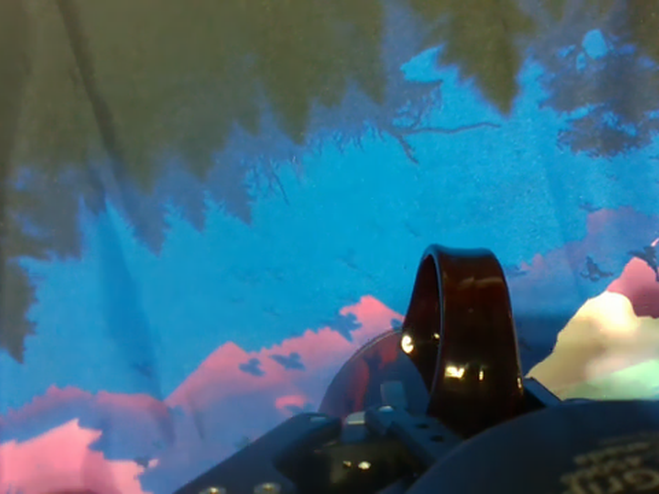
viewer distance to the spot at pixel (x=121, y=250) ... 32.3 cm
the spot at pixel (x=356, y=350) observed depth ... 32.5 cm
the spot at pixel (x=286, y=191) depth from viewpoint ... 32.4 cm
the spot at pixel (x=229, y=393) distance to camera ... 32.6 cm
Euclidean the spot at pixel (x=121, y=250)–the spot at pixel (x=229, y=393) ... 9.2 cm
